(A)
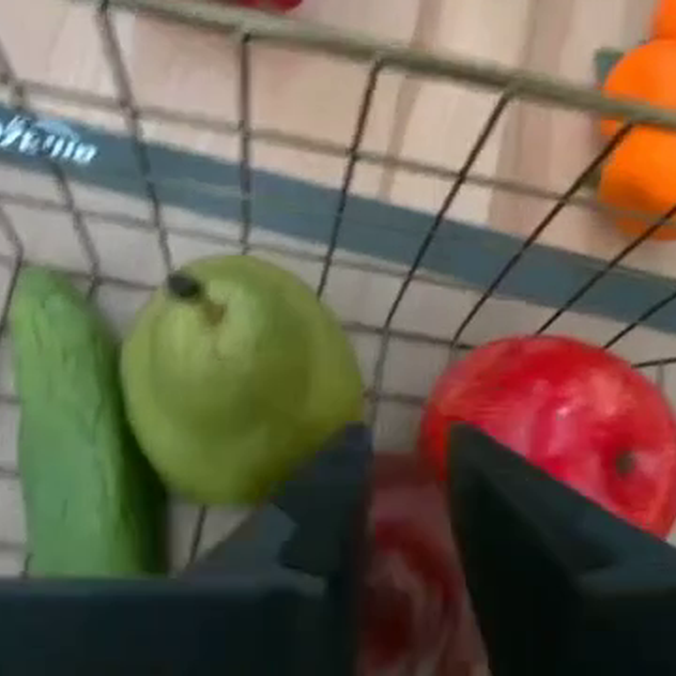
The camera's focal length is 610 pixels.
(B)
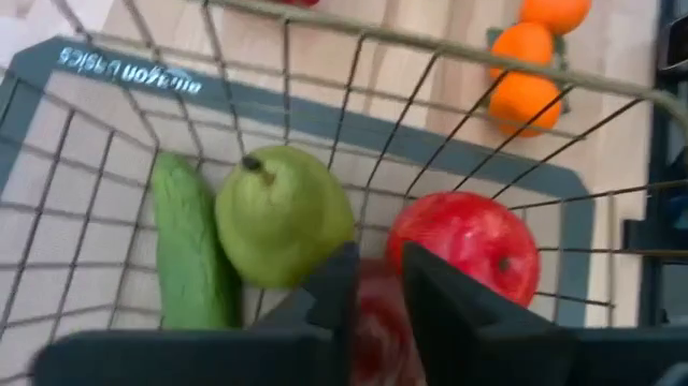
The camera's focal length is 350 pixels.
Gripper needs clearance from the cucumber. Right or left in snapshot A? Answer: right
